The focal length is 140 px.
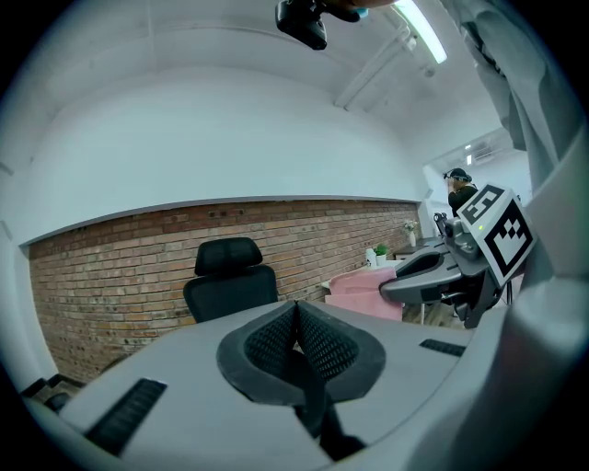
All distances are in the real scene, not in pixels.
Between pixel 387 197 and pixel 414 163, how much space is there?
6.414 ft

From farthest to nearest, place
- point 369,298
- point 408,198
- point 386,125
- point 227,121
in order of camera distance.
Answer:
1. point 386,125
2. point 408,198
3. point 227,121
4. point 369,298

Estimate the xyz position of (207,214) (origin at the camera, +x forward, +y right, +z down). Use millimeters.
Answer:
(870, -608, -120)

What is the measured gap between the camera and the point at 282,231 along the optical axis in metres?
1.081

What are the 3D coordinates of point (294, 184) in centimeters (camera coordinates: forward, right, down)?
(103.1, -0.9, -36.6)

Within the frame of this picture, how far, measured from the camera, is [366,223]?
1542 mm

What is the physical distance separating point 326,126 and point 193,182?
1.469 meters

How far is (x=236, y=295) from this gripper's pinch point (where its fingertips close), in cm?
78.9

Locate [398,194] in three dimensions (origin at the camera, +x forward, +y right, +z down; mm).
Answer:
(1803, 1568, -573)

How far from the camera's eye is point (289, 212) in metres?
1.138

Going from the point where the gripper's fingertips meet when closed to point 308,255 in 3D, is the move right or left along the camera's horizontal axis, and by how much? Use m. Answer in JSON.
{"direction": "right", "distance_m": 0.104}

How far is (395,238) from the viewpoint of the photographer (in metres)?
1.803

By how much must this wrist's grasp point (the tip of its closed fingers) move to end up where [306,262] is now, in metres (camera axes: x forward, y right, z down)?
(0.998, 0.087, 0.195)

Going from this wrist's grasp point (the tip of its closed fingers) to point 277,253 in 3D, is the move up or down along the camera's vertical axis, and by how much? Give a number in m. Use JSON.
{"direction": "down", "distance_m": 0.107}

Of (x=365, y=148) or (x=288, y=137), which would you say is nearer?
(x=288, y=137)

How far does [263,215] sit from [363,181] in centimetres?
118.3

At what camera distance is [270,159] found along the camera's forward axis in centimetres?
97.9

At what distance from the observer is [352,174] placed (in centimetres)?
136.1

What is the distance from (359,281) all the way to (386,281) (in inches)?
1.49

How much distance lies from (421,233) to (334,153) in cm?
275.9

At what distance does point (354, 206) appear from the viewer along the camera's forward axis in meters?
1.503

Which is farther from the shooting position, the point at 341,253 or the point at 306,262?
the point at 341,253

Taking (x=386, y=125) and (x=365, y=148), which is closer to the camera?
(x=365, y=148)

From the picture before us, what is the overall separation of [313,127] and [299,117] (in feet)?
0.590

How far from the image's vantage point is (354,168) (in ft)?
4.605

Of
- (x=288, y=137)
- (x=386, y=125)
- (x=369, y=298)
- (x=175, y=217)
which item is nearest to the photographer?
(x=369, y=298)

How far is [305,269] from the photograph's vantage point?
1088 millimetres
